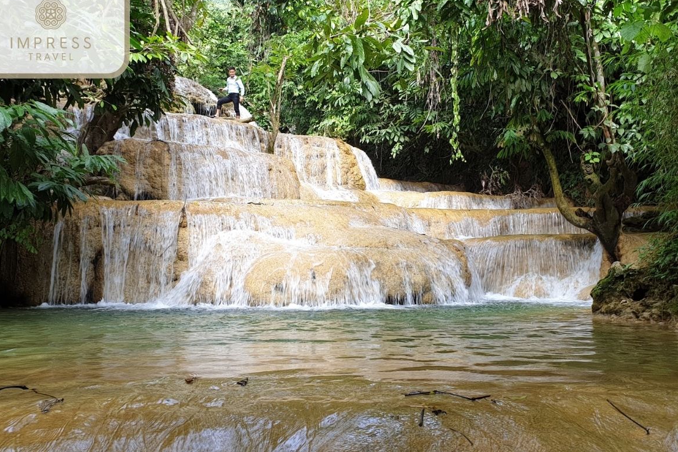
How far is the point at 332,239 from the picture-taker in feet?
30.2

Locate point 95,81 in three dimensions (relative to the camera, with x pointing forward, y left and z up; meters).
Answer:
(7.34, 3.20, 1.90)

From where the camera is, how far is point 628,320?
576cm

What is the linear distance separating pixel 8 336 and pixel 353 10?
3.99 meters

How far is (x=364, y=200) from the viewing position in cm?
1502

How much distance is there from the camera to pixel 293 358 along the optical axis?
3.51 metres

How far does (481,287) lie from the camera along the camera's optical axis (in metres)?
9.95

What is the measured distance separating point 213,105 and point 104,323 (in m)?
14.7

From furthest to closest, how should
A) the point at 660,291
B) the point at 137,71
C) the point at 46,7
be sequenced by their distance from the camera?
the point at 137,71 > the point at 660,291 > the point at 46,7

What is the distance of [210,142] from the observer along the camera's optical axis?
14.9 meters

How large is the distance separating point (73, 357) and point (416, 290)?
545cm

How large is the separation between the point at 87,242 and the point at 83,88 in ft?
7.94

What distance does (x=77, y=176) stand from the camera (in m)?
6.02

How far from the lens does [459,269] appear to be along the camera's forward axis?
9.17 m

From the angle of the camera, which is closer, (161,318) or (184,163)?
(161,318)

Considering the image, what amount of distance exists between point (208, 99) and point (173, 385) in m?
18.3

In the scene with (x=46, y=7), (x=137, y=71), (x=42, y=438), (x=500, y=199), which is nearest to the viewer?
(x=42, y=438)

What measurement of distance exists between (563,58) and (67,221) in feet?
24.8

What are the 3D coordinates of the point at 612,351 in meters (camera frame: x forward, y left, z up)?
(3.69, -1.80, -0.83)

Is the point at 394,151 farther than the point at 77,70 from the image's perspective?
Yes

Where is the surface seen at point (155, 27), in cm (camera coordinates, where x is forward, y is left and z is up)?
(502, 165, 179)

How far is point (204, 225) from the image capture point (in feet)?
29.7

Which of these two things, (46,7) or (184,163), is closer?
(46,7)
